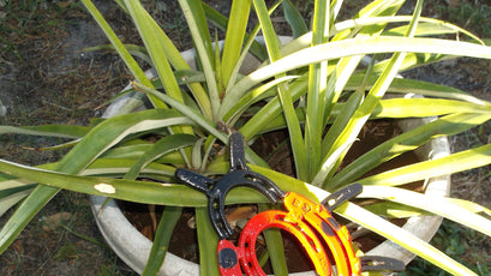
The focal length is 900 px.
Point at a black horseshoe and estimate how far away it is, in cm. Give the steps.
Position in the image: (228, 184)
Opposite edges: (208, 197), (257, 173)
Size in the image = √((257 - 208)² + (197 - 173)²) = 55 px
Actual size ≈ 5.5 cm
Distance from the camera = focal length × actual size / size in the image = 900 × 5.5 / 55 = 90.0 cm
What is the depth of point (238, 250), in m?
0.873
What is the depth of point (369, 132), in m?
1.131
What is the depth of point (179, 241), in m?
1.033
